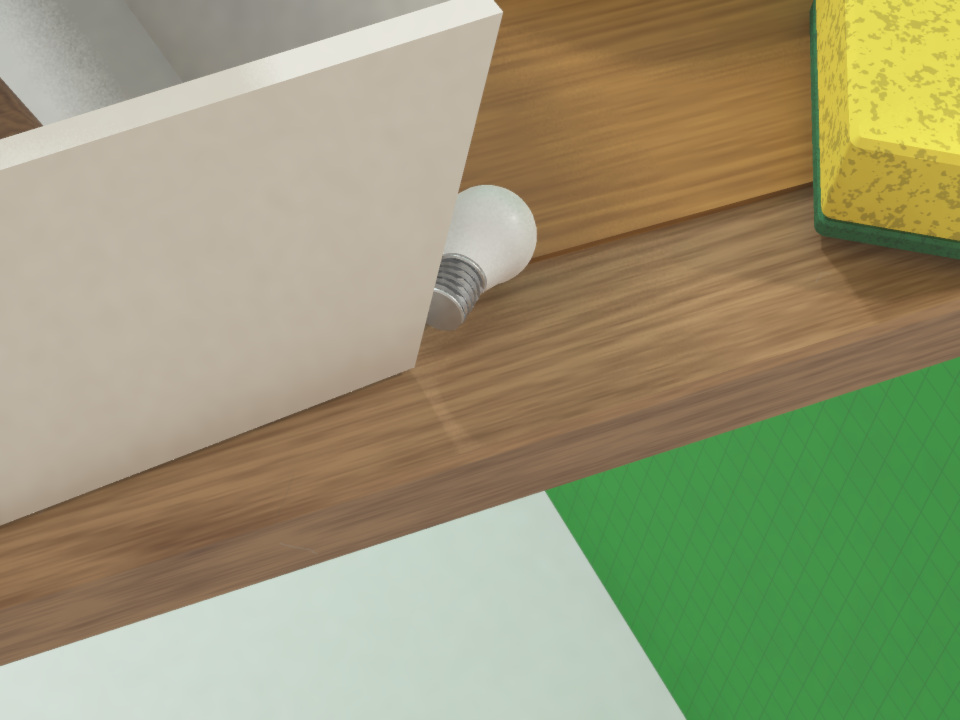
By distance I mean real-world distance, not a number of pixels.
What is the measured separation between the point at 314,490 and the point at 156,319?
7.2 centimetres

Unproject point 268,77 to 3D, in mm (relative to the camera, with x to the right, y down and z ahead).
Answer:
(-43, -57, 536)

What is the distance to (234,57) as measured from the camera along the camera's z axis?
664 mm

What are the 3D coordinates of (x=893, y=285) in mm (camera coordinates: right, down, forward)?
(110, -20, 701)

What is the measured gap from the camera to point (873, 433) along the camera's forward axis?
129.1 centimetres

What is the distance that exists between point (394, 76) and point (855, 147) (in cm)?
16.8

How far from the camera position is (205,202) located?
552 mm

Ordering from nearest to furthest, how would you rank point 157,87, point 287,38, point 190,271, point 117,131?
point 117,131 → point 190,271 → point 287,38 → point 157,87

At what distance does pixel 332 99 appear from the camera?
0.550 m

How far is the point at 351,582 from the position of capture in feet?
5.146

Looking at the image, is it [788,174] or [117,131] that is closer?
[117,131]

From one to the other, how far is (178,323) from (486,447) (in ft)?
0.318

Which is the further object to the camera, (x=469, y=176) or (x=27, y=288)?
(x=469, y=176)

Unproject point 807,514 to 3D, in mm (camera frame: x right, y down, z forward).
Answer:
(169, 80, 1366)

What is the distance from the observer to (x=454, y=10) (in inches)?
21.98

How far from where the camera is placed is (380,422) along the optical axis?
64.1 centimetres

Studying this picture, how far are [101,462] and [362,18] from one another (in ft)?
0.385

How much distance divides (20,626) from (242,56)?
0.155m

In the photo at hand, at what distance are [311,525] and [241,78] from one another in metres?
0.134

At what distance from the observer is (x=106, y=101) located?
2.251 ft

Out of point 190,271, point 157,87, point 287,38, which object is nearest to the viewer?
point 190,271

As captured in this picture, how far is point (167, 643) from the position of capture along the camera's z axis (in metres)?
1.519
